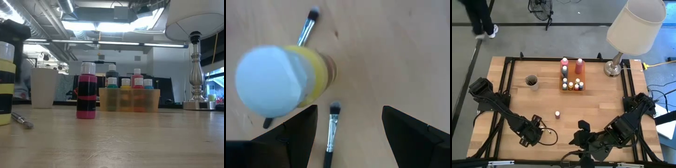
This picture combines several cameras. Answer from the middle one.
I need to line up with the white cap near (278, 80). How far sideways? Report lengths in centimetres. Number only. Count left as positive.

3.0

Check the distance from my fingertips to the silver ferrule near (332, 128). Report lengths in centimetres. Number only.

5.5

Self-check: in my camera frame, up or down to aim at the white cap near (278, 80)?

up

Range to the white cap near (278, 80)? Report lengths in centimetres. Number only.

5.4

